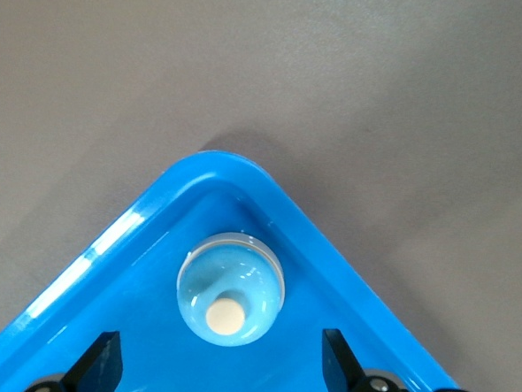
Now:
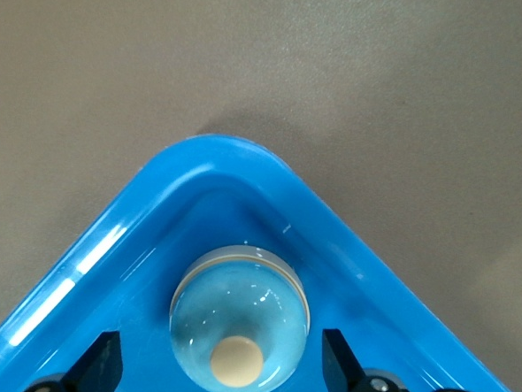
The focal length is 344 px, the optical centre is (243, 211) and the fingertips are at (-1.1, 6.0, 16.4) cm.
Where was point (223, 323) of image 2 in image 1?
[218, 289]
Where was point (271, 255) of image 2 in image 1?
[259, 242]
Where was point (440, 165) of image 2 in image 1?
[394, 179]
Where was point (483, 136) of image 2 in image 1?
[429, 158]
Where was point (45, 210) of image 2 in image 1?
[86, 196]
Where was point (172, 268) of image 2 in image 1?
[181, 246]
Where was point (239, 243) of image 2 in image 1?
[235, 231]
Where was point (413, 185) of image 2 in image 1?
[372, 194]
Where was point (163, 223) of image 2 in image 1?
[176, 213]
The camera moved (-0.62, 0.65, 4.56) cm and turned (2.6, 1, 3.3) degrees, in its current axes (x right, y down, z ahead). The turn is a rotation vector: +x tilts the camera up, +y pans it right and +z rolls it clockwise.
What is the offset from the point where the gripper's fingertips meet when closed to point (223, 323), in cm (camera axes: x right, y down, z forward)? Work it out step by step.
Same point in image 1: (218, 289)
Lens distortion: small
Corrected for the turn = (218, 289) rotated by (-2.6, -1, -3.3) degrees = (217, 307)
Shift in y = 307 - 323 = -16 px
Pixels from centre = 307 - 211 = 96 px
Depth = (focal length · move down - pixels from centre · move ahead) / shift = (344 · 0.65 - 96 · 4.56) / (-16) = (223.6 - 437.76) / (-16) = -214.16 / (-16) = 13.4 cm
Right of the camera = (x - centre x) · depth / focal length = (223 - 243) · 13.4 / 344 = -0.8 cm
Down from the camera = (y - centre y) · depth / focal length = (323 - 211) · 13.4 / 344 = 4.4 cm
Offset = (right, down, depth) - fingertips = (-0.8, 4.4, 13.4) - (-1.1, 6.0, 16.4) = (0.3, -1.6, -3.0) cm
Is that point where the fingertips would close? no
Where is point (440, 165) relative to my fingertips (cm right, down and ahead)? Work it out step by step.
Same point in image 1: (394, 179)
Lens distortion: small
Corrected for the turn = (394, 179) rotated by (-2.6, -1, -3.3) degrees = (385, 187)
Shift in x = 385 - 440 = -55 px
Pixels from centre = 385 - 243 = 142 px
Depth = (focal length · move right - pixels from centre · move ahead) / shift = (344 · (-0.62) - 142 · 4.56) / (-55) = (-213.28 - 647.52) / (-55) = -860.8 / (-55) = 15.7 cm
Right of the camera = (x - centre x) · depth / focal length = (440 - 243) · 15.7 / 344 = 9.0 cm
Down from the camera = (y - centre y) · depth / focal length = (165 - 211) · 15.7 / 344 = -2.1 cm
Offset = (right, down, depth) - fingertips = (9.0, -2.1, 15.7) - (-1.1, 6.0, 16.4) = (10.1, -8.1, -0.7) cm
Is that point where the fingertips would close? no
